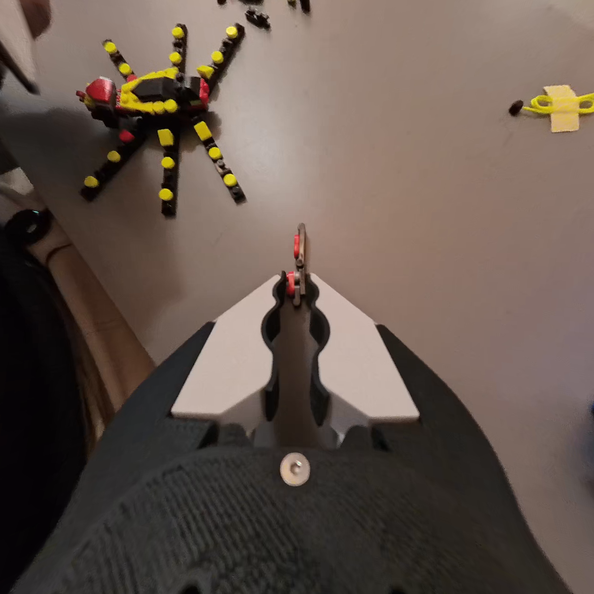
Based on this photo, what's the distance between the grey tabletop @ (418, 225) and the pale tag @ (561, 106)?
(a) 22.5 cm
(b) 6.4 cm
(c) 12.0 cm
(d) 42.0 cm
(c)
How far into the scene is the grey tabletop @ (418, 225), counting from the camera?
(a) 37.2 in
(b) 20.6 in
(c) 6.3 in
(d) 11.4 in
(c)
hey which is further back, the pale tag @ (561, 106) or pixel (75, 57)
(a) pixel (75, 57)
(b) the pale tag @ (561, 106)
(a)
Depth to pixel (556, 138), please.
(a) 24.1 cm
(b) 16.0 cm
(b)
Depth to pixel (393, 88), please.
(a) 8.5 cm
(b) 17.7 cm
(b)
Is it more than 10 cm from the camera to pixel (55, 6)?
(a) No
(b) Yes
(b)
